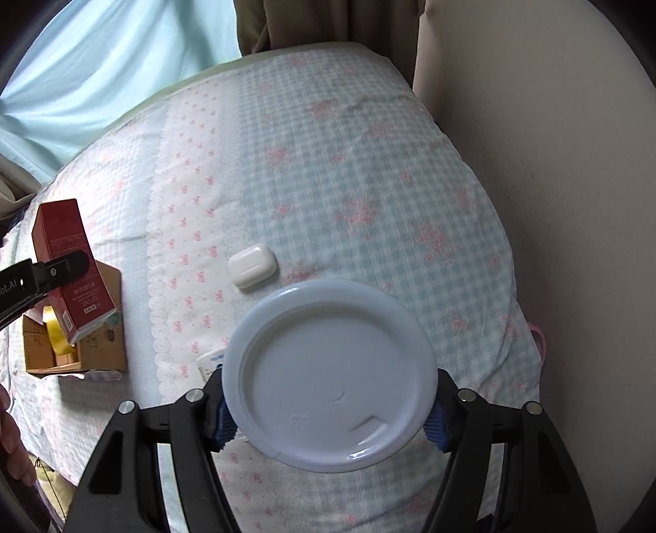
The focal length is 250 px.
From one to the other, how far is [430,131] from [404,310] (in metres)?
0.415

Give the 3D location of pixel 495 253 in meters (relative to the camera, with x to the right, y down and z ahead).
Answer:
(0.230, -0.039, 0.289)

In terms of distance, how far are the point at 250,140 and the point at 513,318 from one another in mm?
473

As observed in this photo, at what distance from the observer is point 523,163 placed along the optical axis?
1.048ft

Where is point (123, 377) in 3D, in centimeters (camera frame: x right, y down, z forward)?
(-32.5, 15.3, 27.7)

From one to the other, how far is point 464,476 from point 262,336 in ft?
0.219

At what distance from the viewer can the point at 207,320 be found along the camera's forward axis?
29.4cm

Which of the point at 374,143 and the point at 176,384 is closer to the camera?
the point at 176,384

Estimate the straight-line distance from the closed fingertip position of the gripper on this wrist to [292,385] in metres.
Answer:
0.060

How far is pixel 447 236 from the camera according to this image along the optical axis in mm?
294

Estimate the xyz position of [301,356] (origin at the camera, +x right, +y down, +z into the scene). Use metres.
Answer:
(-0.008, 0.022, 0.071)

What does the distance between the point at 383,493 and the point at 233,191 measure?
0.453 m

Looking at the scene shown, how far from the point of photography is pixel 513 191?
1.220 ft

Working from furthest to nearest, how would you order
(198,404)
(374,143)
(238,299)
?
1. (374,143)
2. (238,299)
3. (198,404)

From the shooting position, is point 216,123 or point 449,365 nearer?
point 449,365

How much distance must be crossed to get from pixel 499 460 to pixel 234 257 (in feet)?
1.477

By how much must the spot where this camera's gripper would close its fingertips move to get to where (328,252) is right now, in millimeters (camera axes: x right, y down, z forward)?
(-1, -71, 170)

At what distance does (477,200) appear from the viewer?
1.013 feet

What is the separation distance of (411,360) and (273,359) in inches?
1.61

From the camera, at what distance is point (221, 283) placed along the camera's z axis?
303mm

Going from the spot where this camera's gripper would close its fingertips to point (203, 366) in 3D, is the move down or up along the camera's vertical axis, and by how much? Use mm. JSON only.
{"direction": "down", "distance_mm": 56}

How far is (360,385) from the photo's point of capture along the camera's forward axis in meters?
0.070

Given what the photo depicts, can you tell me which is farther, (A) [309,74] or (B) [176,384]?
(A) [309,74]

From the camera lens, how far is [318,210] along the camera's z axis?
31.2 cm

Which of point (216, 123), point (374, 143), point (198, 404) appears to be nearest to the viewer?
point (198, 404)

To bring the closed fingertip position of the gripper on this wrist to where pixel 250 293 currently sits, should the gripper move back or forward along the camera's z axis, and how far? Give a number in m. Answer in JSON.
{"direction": "forward", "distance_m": 0.168}

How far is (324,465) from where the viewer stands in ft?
0.224
